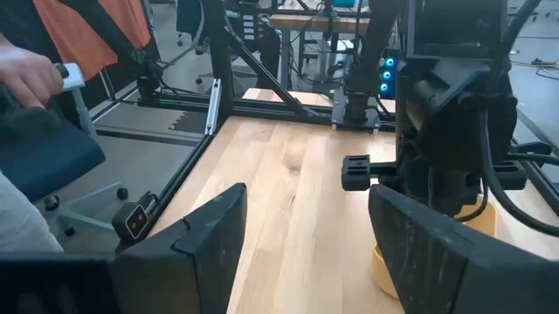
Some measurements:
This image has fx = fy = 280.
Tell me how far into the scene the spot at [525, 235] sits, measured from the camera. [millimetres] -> about 478 millimetres
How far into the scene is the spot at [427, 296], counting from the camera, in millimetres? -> about 71 millimetres
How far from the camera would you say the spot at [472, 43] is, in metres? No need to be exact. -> about 0.23 metres
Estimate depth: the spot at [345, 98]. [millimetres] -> about 827 millimetres
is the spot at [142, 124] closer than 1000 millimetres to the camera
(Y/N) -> N
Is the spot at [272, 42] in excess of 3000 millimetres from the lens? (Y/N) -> N
